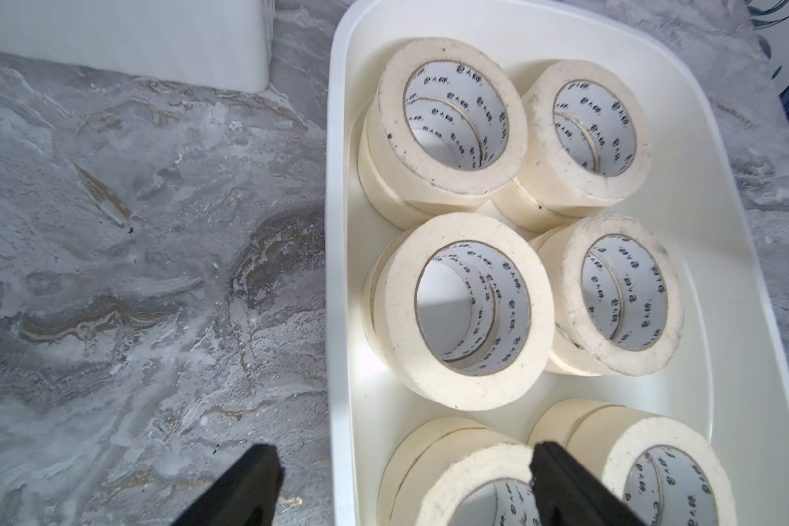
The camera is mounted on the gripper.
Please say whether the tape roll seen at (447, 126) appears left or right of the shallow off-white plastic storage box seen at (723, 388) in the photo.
left

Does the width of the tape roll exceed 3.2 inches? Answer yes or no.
yes

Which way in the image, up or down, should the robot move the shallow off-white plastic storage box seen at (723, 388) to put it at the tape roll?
up

